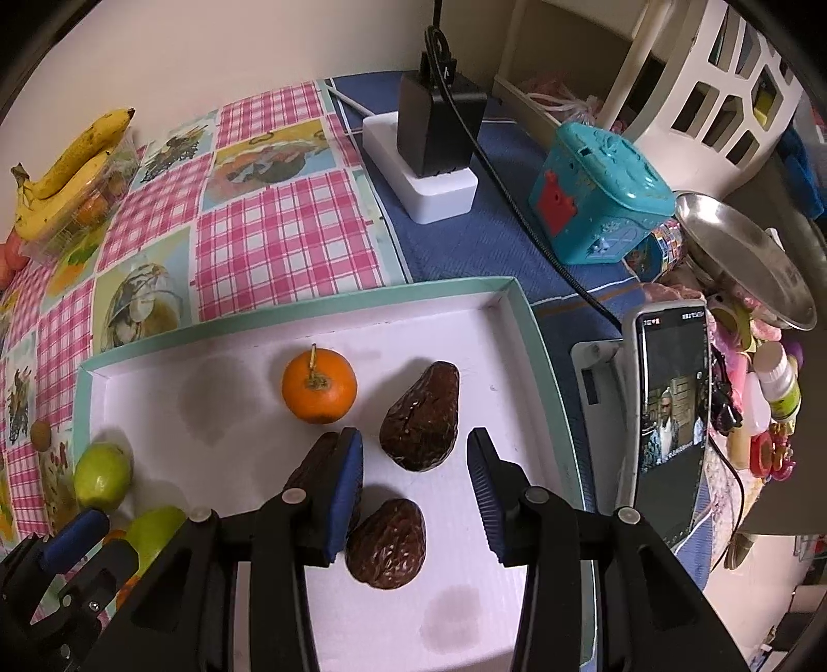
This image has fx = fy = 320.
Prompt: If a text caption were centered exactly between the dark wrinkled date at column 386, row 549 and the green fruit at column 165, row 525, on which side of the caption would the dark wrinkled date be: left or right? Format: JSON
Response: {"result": "right"}

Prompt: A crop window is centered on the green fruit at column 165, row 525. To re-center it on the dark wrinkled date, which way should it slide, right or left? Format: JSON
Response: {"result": "right"}

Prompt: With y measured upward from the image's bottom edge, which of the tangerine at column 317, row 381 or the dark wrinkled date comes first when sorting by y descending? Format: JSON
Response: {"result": "the tangerine"}

